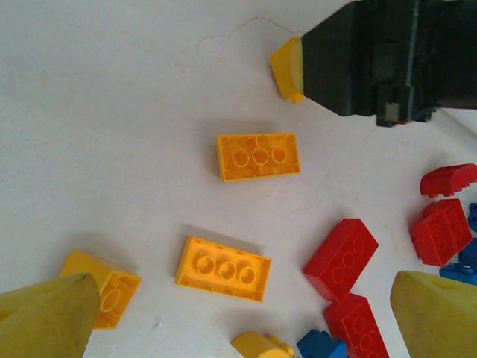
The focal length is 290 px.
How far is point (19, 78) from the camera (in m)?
0.168
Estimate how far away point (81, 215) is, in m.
0.174
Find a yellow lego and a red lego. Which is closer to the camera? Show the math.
Yellow lego: at (214, 268), depth ≈ 19.3 cm
Red lego: at (333, 270), depth ≈ 22.6 cm
Compare the depths: 19.3 < 22.6
Closer: yellow lego
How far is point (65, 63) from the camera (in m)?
0.179
